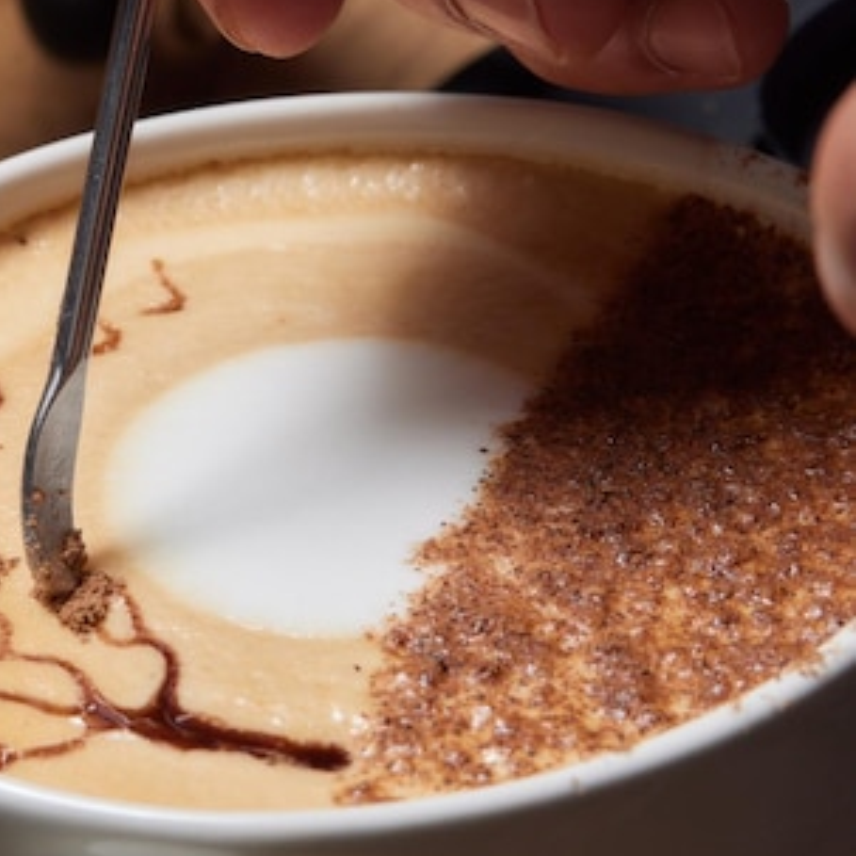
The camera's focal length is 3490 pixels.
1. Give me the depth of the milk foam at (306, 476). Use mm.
Roughly 309 millimeters
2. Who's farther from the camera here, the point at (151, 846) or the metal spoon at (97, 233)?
The metal spoon at (97, 233)
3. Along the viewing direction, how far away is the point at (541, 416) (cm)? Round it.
Roughly 31 centimeters
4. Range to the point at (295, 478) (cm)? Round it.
Roughly 31 centimeters
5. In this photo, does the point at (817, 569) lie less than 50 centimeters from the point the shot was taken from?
Yes
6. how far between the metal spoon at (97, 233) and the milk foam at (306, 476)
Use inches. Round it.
Roughly 1 inch
